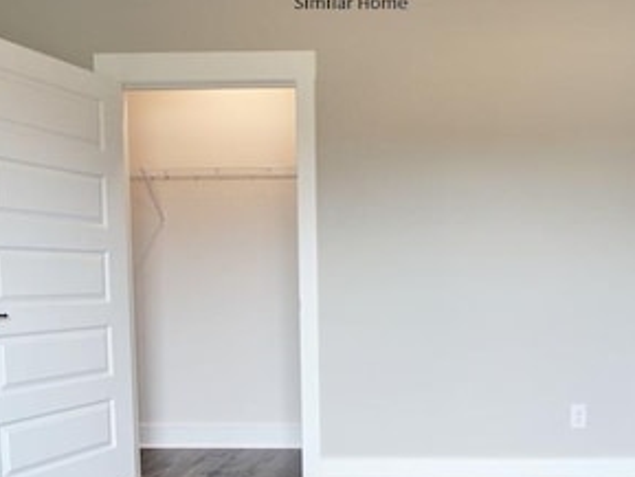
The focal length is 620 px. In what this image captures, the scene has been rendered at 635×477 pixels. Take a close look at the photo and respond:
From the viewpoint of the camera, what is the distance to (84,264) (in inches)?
125

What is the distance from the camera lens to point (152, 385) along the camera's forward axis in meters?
4.19

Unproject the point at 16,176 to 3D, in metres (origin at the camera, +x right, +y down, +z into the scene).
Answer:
(-1.23, -0.23, 2.96)

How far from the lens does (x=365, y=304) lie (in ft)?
10.4

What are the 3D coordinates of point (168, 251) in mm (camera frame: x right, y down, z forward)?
(-920, 111, 4253)

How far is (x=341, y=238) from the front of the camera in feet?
10.5

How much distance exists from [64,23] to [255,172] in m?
1.22

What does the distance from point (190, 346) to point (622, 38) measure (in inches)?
123

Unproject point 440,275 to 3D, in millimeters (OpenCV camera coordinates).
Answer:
(641, 193, 3101)

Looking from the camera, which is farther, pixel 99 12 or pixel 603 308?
pixel 99 12

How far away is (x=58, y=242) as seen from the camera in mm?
3075

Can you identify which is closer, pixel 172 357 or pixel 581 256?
pixel 581 256

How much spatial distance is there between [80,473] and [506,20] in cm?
302

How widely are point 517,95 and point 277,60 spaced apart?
4.00 feet

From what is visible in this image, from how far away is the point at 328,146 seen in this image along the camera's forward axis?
326 cm

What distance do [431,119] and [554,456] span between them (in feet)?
6.03

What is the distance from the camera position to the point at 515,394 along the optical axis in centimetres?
298

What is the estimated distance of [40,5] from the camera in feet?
11.9

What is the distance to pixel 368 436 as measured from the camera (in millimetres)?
3106

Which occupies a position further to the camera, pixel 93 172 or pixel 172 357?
pixel 172 357

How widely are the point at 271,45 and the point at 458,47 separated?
942 mm
